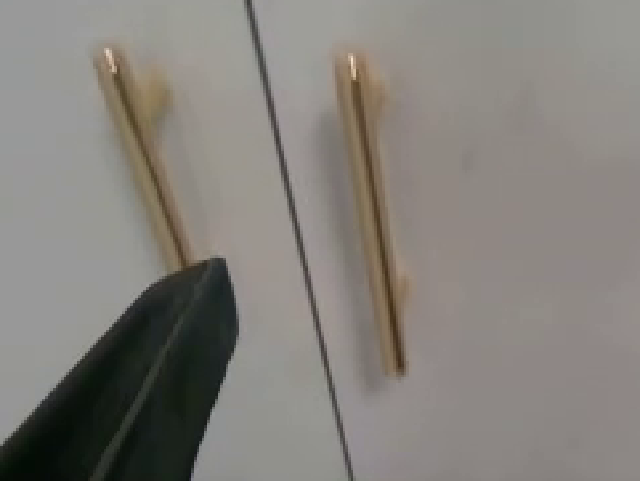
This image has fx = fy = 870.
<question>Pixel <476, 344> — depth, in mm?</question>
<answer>~401mm</answer>
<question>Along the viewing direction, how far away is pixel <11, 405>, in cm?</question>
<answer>~49.5cm</answer>
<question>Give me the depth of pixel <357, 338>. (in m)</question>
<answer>~0.413m</answer>
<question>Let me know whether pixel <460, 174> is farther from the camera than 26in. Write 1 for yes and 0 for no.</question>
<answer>0</answer>
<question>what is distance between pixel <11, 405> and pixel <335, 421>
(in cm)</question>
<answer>~17.4cm</answer>
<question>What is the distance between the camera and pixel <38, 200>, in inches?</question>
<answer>~15.5in</answer>
